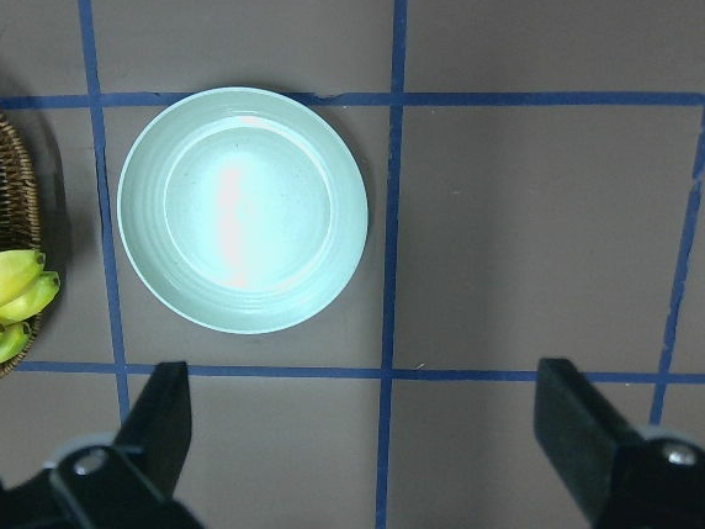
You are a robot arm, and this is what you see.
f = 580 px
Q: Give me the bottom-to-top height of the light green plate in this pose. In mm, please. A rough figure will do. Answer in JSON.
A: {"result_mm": 23}
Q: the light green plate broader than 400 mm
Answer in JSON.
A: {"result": false}
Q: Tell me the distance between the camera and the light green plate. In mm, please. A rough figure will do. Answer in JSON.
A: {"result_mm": 469}
